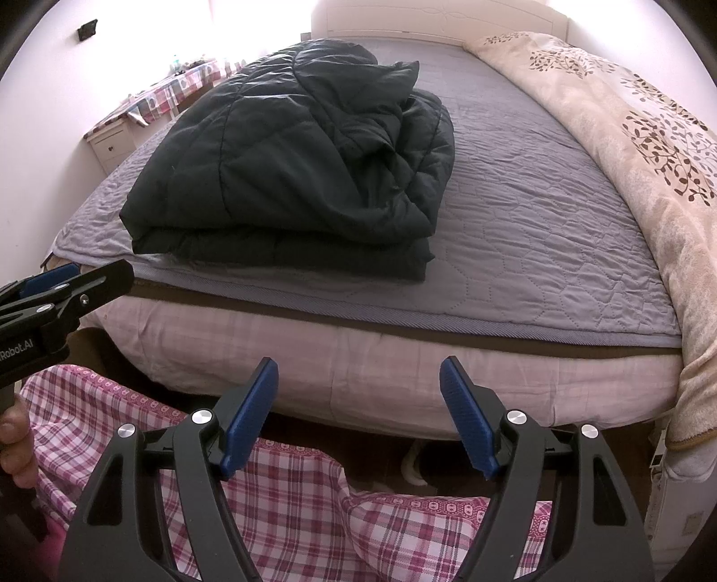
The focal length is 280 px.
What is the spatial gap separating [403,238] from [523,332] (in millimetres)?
122

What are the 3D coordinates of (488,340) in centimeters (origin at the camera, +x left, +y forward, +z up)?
(-9.9, 18.8, -3.5)

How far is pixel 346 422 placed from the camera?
210 mm

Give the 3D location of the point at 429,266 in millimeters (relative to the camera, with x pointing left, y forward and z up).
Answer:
(-58, 215, 23)

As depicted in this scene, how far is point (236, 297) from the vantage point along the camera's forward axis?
0.213 m

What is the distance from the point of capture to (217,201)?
153 mm

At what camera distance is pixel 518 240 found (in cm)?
23.2

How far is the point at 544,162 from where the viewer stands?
323mm

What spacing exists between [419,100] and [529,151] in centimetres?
24.6

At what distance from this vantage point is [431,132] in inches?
7.98

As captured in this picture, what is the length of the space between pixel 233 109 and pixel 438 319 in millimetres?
225

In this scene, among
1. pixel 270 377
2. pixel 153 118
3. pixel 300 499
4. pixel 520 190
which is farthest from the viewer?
pixel 153 118

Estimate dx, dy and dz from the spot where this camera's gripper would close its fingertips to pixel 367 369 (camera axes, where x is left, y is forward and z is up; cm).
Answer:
(-0.7, 6.5, -1.7)

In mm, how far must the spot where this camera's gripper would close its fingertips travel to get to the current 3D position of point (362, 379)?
69

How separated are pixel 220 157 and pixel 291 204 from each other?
0.067 metres

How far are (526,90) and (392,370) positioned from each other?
0.981 m

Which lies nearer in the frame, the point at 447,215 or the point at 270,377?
the point at 270,377

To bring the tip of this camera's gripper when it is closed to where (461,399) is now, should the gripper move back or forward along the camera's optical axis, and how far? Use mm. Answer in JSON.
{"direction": "back", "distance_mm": 39}

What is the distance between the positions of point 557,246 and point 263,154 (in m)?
0.283

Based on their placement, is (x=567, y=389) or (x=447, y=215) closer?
(x=567, y=389)

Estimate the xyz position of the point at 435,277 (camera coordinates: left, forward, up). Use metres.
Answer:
(-0.062, 0.210, 0.013)

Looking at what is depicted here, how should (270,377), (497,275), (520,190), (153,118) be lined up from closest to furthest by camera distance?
(270,377) < (497,275) < (520,190) < (153,118)

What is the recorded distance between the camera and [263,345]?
0.205 m

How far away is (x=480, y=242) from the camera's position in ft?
0.753

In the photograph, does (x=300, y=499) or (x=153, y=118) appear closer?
(x=300, y=499)

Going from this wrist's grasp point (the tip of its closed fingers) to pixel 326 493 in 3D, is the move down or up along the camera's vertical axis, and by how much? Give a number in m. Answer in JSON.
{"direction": "down", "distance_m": 0.103}

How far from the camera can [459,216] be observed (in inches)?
9.82
